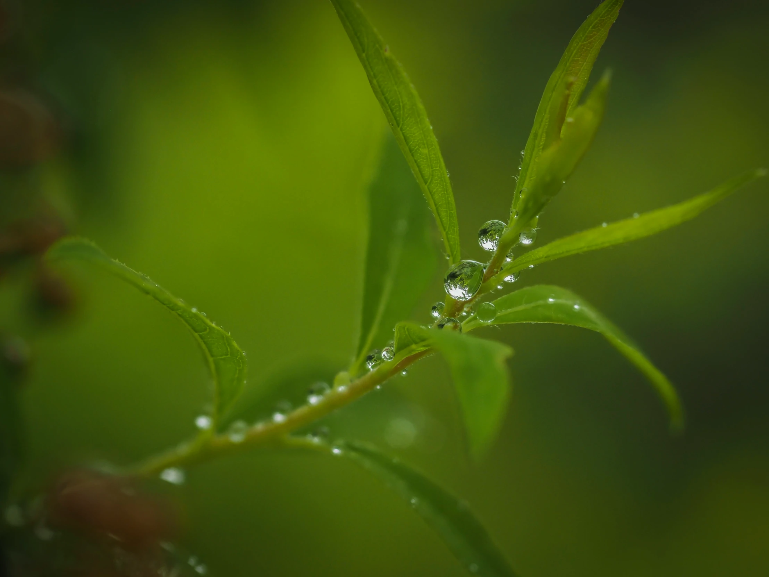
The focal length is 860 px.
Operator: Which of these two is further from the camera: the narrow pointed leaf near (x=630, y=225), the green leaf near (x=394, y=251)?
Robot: the green leaf
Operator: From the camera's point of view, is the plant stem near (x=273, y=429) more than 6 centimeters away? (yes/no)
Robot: yes
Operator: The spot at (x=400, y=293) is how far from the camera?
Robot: around 9.5 centimeters
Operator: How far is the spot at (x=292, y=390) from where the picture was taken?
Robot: around 10.7 centimeters
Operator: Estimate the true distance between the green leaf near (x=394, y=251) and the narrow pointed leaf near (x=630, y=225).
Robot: around 2.9 centimeters
